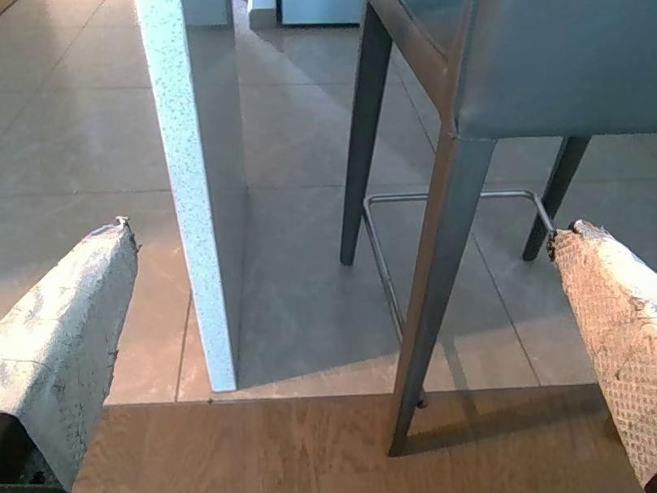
Give the depth of pixel (460, 323) relative to the camera. A rough figure will do.

Looks like 101 centimetres.

Pixel (262, 201) is how far from the camera? A rough figure will do.

The camera is 129 centimetres from pixel (262, 201).

How much larger is the depth of pixel (160, 185) than that of the side panel seen at (185, 170)? A rough figure will do.

I'd say 74 centimetres.

which is deeper pixel (576, 33) or pixel (200, 222)

My answer is pixel (200, 222).

Estimate the camera's range to pixel (474, 182). A rough figure will do.

That's 49 centimetres.

At what distance from the camera does pixel (366, 243) appear? A rough figure will do.

118 centimetres.

